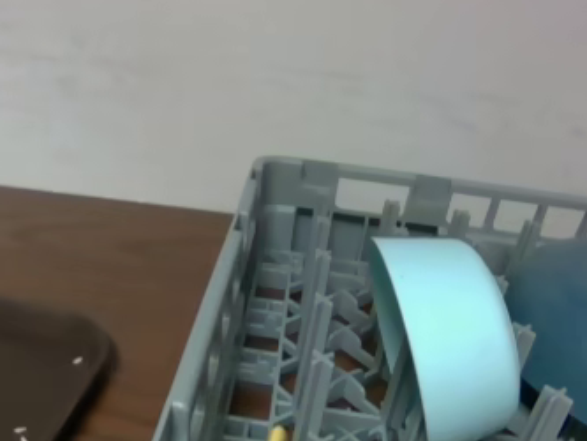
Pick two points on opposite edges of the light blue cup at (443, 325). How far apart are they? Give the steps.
Actual span ≈ 9.8 cm
Edge pixels: (418, 238), (477, 438)
Span in the image = √((477 − 418)² + (438 − 238)²) = 209 px
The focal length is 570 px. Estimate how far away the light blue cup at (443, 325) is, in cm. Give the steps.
Distance = focal length × actual span / span in the image = 570 × 9.8 / 209 = 26.7 cm
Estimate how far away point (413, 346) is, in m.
0.241
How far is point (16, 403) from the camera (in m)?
0.342
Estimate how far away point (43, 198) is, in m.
0.608
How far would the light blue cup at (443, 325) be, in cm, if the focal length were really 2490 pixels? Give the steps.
Distance = focal length × actual span / span in the image = 2490 × 9.8 / 209 = 116.8 cm
